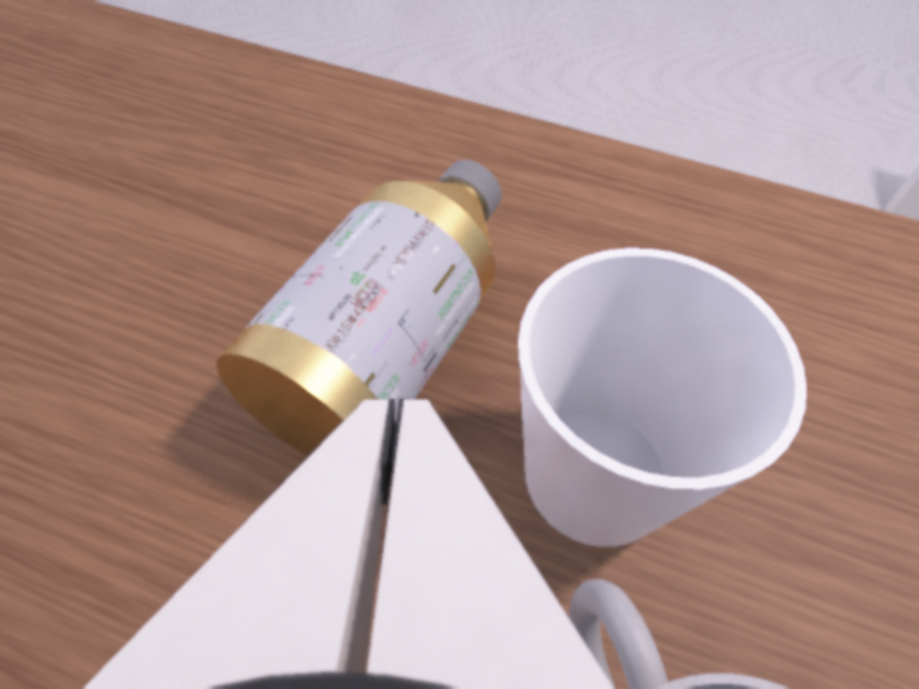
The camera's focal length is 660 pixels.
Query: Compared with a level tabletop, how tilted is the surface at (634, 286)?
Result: 82°
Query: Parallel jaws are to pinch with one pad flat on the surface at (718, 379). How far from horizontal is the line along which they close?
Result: 8°
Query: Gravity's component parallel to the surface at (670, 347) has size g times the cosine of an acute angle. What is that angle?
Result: 8°
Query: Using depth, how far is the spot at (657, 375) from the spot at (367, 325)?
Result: 11.5 cm
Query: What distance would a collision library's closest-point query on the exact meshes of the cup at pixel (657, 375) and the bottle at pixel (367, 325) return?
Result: 4.0 cm
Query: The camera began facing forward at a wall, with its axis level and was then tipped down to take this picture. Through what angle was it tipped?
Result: 56°
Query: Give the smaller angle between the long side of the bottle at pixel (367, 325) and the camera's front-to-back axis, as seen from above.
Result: 26°
